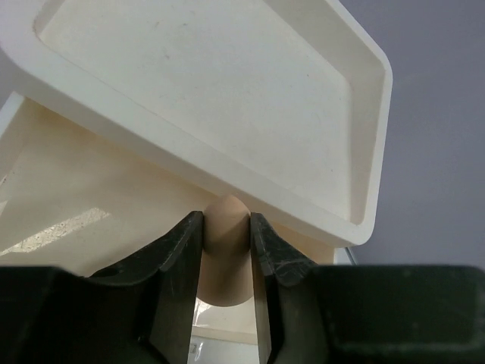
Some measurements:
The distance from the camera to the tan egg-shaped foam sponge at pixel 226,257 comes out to 136 millimeters.
